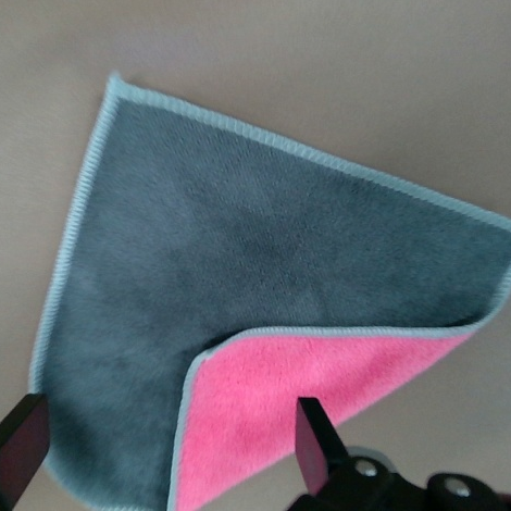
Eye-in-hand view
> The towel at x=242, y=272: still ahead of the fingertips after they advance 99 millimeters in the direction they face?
No
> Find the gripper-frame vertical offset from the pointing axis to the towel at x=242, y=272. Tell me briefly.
The gripper should go 42 millimeters up.
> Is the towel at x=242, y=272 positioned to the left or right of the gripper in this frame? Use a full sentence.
To reach the towel at x=242, y=272, the hand has to go right.
